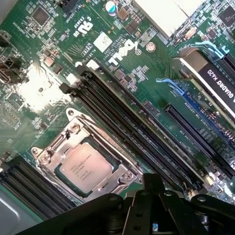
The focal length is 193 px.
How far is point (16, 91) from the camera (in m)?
0.181
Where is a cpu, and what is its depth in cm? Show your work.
Position in the image: (85, 169)
Edge pixels: (69, 155), (98, 183)
Apparent span = √((98 − 69)² + (183 − 155)²) = 40 px
Actual span ≈ 4.0 cm
Distance = focal length × actual span / apparent span = 193 × 4.0 / 40 = 19.3 cm
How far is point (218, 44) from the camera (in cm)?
16.1
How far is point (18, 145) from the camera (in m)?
0.193
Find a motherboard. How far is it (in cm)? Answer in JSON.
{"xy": [141, 73], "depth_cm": 17.0}
